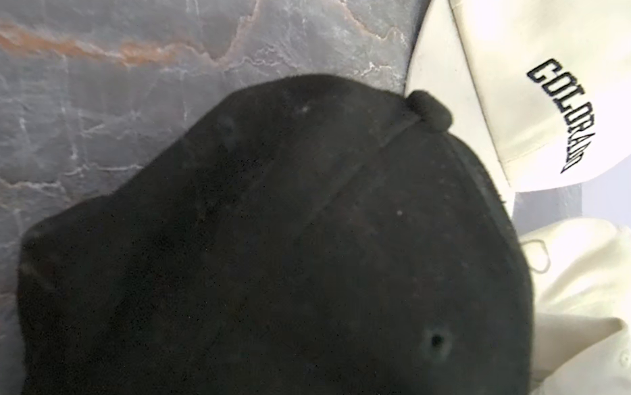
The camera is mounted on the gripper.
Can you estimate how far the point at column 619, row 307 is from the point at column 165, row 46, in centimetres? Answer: about 40.6 cm
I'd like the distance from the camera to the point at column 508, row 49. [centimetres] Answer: about 29.2 cm
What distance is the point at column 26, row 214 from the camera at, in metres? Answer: about 0.093 m
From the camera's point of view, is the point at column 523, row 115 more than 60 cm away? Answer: no
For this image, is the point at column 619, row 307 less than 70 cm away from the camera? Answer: yes
